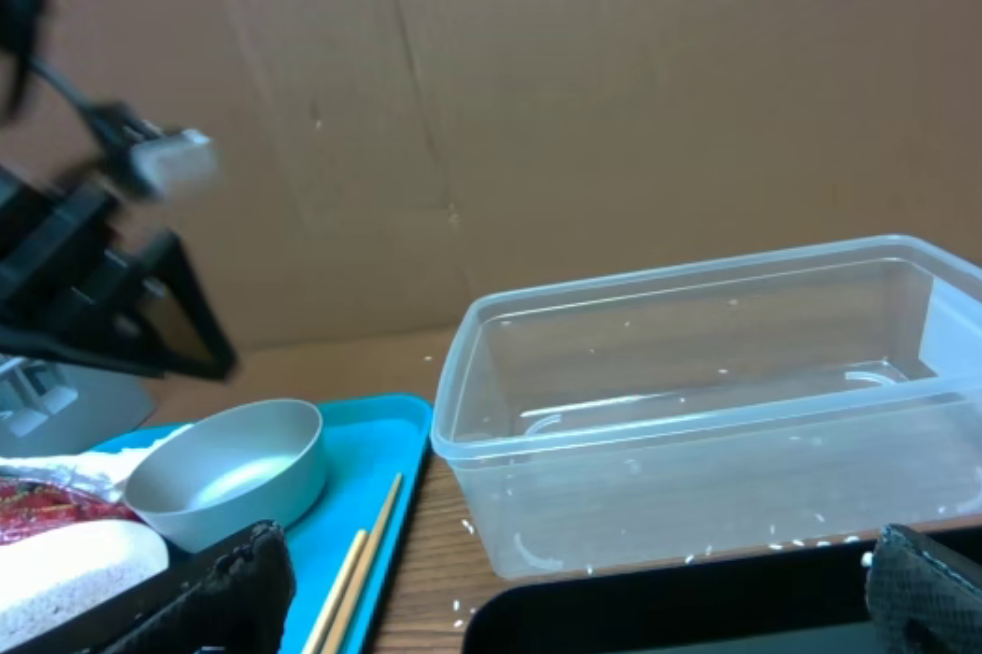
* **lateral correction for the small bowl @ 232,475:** Left
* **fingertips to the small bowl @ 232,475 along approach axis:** 289 millimetres
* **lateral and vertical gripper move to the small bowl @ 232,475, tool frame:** 257 millimetres left, then 210 millimetres down
